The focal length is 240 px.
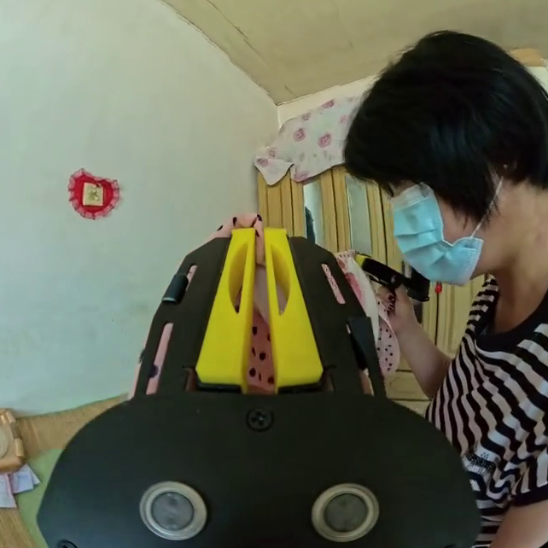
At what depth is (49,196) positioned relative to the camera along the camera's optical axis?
103.1 cm

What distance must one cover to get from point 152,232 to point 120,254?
1.105 feet

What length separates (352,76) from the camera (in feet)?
9.475

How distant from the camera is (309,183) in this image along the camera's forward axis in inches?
115.50

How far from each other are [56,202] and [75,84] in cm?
91.3

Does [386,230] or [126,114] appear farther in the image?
[386,230]

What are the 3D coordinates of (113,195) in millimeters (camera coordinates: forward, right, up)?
(1438, -1173, 543)

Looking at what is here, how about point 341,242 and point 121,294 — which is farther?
point 341,242

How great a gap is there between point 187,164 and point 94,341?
173.5cm

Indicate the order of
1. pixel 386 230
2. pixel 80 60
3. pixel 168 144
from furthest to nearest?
1. pixel 386 230
2. pixel 168 144
3. pixel 80 60

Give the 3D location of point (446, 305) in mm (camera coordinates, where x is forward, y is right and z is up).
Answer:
(2363, 1971, -415)

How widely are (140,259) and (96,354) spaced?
79.3 cm

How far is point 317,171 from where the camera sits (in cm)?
279.8

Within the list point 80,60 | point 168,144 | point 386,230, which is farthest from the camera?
point 386,230

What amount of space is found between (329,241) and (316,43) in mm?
2730

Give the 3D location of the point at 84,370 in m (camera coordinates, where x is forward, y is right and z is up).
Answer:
(1.243, -1.248, -0.704)

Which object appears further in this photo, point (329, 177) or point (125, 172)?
point (329, 177)

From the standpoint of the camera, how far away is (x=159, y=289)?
1.830m

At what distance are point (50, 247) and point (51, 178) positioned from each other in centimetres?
44.6

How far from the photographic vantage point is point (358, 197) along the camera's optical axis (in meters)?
2.724

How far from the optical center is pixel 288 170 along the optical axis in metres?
2.953

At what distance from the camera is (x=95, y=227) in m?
1.342

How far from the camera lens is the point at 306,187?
295.2 cm
